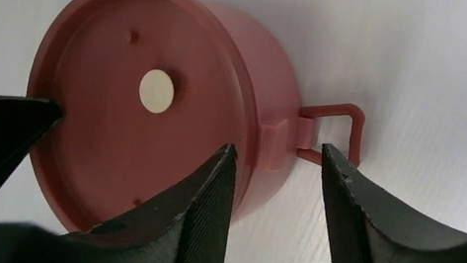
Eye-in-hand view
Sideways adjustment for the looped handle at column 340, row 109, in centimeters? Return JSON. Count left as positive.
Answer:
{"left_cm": -3.4}
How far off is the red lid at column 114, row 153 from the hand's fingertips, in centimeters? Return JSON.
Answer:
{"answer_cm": 10.7}
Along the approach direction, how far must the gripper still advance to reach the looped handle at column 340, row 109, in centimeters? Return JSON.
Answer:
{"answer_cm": 5.5}
